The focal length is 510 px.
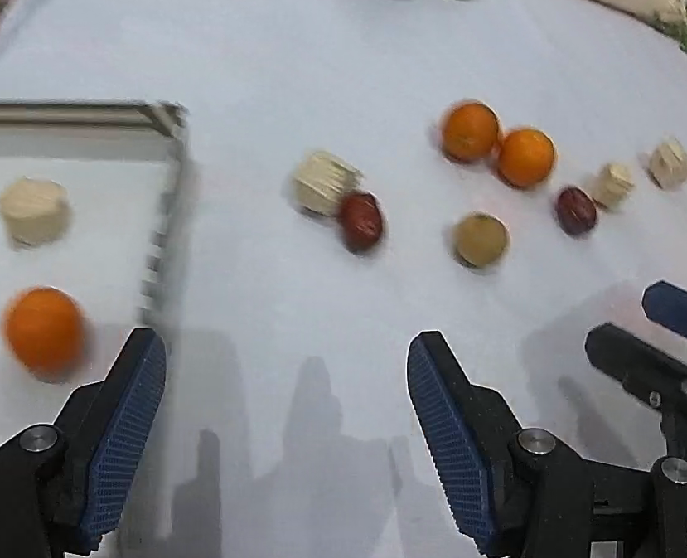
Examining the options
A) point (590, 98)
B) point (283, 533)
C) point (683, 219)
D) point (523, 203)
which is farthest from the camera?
point (590, 98)

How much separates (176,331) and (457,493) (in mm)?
139

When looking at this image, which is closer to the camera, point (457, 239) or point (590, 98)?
point (457, 239)

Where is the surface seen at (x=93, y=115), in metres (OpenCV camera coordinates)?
(-0.114, -0.074, 0.205)

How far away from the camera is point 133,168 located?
228 mm

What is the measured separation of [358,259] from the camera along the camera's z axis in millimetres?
227

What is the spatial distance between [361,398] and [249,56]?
216 millimetres

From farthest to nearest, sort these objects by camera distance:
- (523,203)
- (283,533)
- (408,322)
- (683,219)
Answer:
1. (683,219)
2. (523,203)
3. (408,322)
4. (283,533)

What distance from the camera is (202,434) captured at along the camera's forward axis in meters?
0.175

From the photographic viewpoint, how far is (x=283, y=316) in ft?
0.676

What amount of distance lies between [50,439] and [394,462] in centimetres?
13.6

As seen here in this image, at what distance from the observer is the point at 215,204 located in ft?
0.749

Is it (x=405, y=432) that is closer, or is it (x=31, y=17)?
(x=405, y=432)

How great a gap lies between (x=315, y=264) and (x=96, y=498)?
16.1cm

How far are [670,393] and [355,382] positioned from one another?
118mm

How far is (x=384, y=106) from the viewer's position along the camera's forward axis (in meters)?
0.285

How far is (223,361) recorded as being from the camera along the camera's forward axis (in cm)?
19.1

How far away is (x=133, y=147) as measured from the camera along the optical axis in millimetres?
223

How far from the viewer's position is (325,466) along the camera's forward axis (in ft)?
0.584

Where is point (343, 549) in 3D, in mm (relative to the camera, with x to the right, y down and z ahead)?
(2, 95, 162)

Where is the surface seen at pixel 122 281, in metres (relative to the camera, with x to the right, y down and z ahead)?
(-0.091, 0.002, 0.198)

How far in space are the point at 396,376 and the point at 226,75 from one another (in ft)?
0.643

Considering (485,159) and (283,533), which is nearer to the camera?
(283,533)
